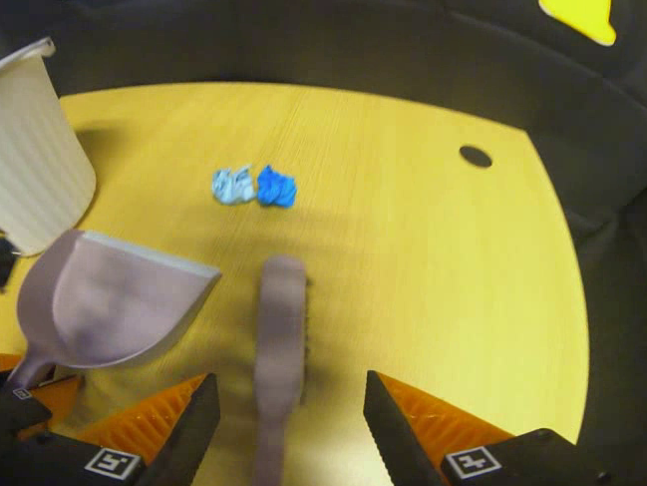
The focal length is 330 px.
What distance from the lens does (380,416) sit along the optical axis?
0.396ft

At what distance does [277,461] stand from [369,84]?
0.582m

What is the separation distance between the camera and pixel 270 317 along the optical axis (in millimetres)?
238

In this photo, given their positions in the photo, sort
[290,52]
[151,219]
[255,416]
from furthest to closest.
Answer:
[290,52], [151,219], [255,416]

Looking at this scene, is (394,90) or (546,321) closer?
(546,321)

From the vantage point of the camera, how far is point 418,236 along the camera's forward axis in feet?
1.094

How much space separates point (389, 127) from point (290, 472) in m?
0.493

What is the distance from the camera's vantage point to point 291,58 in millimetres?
442

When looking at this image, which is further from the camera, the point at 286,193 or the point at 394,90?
the point at 394,90

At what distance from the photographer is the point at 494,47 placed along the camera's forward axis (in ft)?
1.111

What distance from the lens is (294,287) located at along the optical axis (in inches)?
9.78

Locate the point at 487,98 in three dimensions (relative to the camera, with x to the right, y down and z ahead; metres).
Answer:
(0.286, -0.276, 0.437)

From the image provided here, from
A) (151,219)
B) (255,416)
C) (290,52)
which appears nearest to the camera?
(255,416)

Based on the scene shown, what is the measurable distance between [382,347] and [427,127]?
385mm

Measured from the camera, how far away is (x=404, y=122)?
461 millimetres

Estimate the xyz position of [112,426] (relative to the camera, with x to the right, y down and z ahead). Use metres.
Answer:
(-0.076, 0.078, 0.080)

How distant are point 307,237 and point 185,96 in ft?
1.348

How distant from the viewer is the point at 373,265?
12.12 inches

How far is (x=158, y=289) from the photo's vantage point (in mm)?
270

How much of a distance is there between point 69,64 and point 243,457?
2.671 feet

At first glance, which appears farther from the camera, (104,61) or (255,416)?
(104,61)

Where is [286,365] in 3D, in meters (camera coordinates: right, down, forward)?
(-0.025, 0.101, 0.216)

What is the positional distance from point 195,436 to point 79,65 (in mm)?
756
